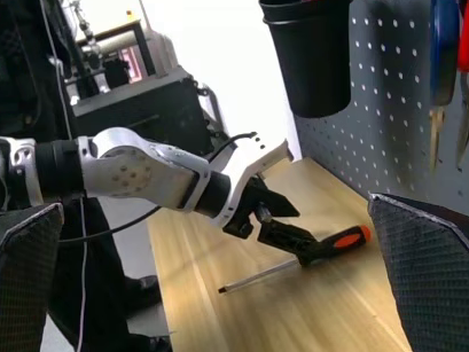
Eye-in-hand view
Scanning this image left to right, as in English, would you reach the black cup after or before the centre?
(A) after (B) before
A
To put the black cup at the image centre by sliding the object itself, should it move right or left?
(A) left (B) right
A
